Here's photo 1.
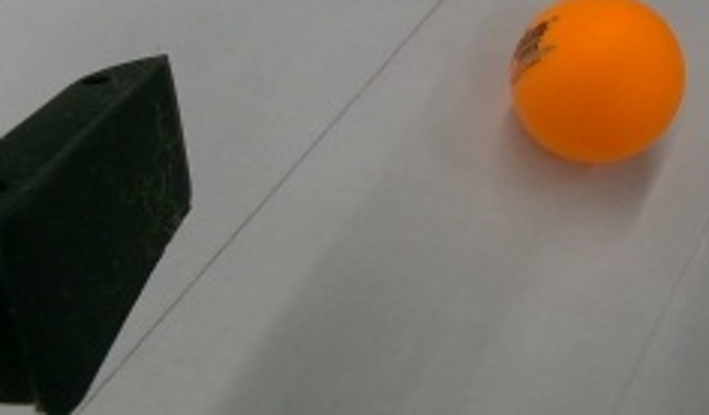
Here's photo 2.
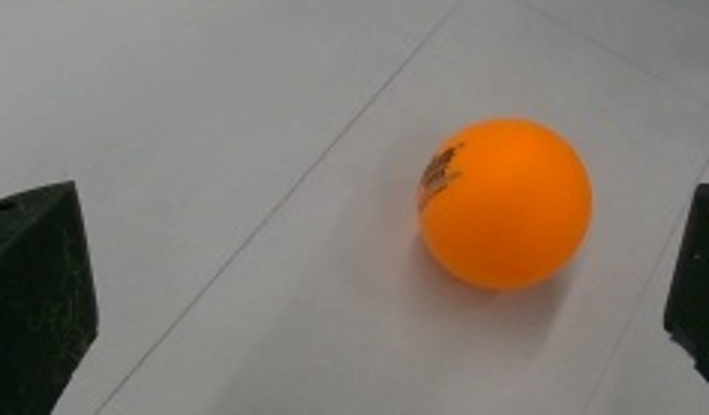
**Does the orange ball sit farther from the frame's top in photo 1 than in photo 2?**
no

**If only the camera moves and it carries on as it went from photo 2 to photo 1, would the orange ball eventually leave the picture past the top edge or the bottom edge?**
the top edge

